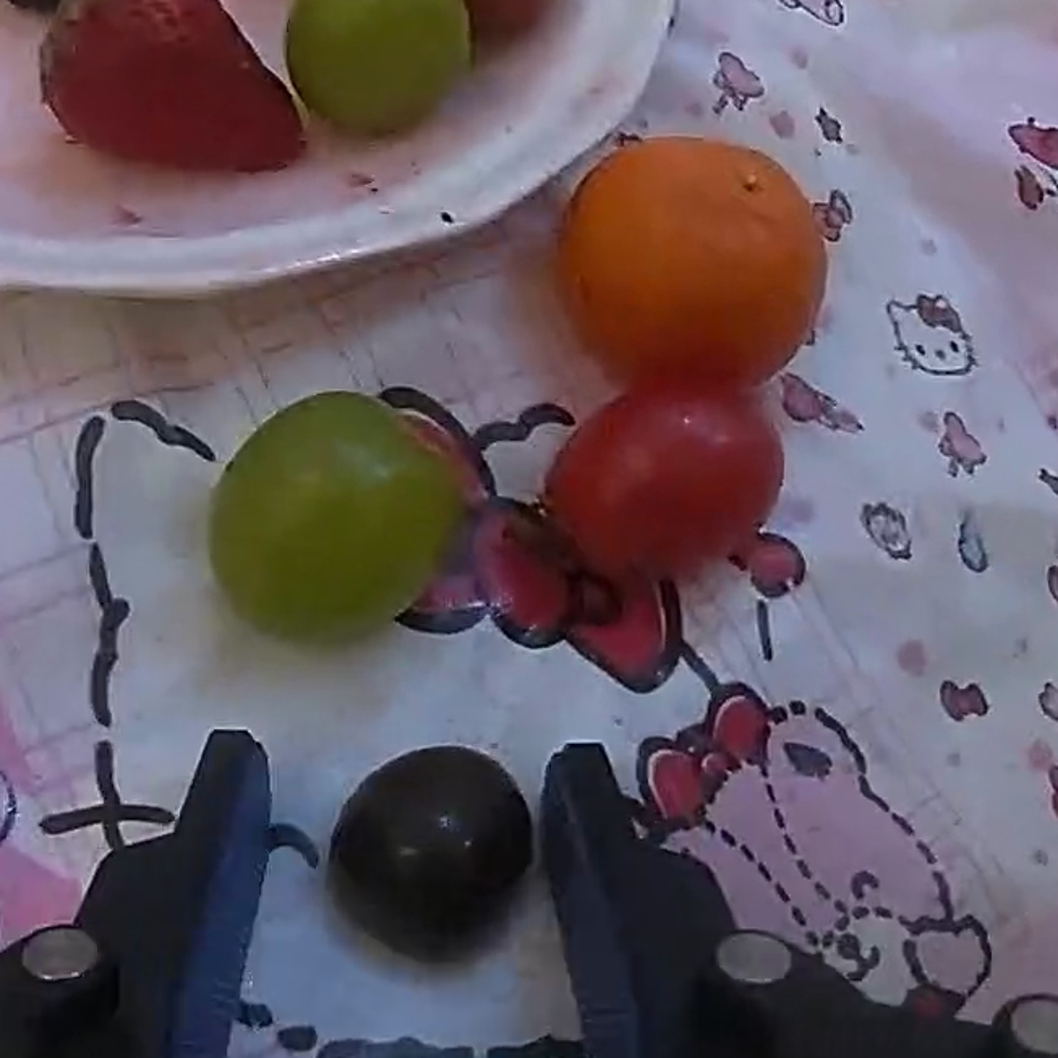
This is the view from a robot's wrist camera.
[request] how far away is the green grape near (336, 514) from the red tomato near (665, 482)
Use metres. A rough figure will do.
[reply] ~0.05 m.
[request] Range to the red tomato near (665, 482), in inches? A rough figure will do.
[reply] ~5 in.
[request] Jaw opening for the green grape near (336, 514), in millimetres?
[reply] ~29 mm.
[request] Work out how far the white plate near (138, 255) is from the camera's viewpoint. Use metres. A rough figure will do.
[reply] ~0.13 m.
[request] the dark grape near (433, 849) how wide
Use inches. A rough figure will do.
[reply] ~1 in.
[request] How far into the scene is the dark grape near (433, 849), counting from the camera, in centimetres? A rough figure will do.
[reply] ~11 cm.
